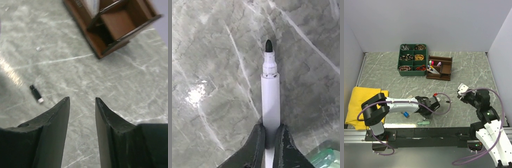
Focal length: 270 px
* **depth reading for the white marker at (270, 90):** 5.1 in
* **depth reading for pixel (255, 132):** 5.0 in
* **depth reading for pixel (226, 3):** 4.7 in
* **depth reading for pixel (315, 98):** 5.5 in
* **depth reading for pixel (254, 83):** 5.4 in
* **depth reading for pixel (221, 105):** 5.7 in
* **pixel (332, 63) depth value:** 5.1 in
